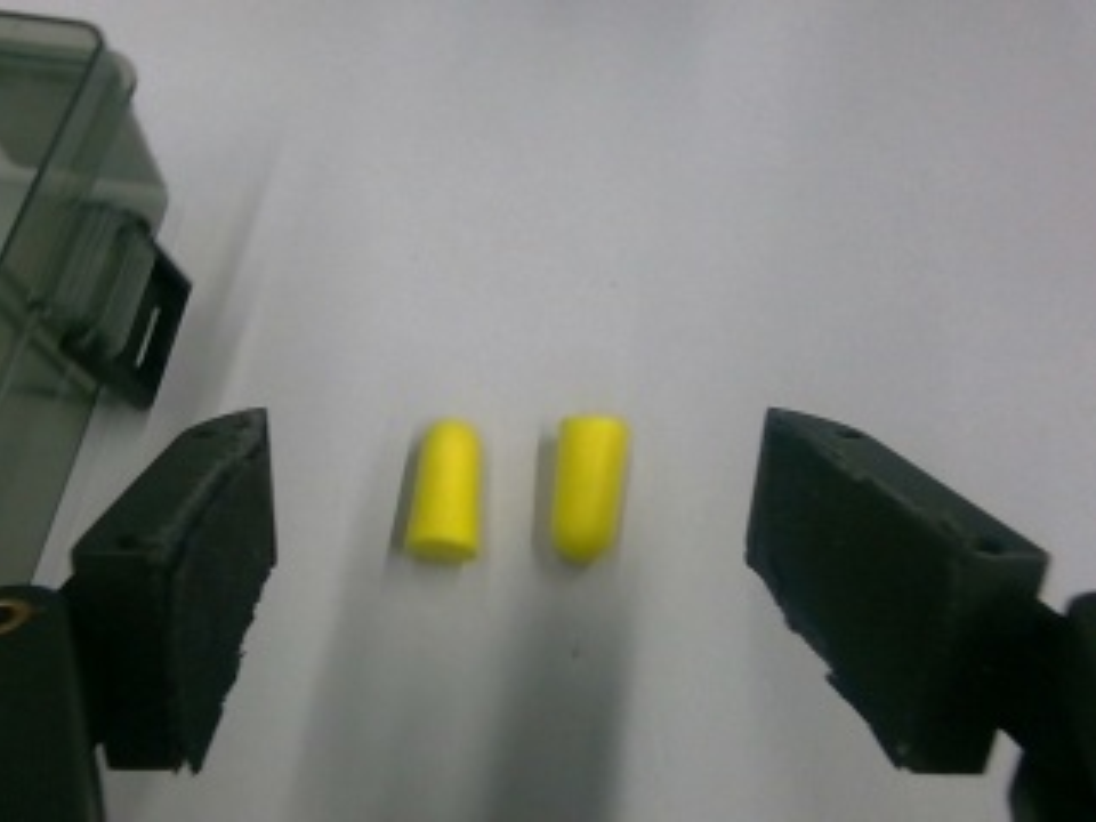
The camera sees the small yellow cylinder near (440, 539) at a depth of 5 inches.
The estimated length of the small yellow cylinder near (440, 539) is 1 inch.
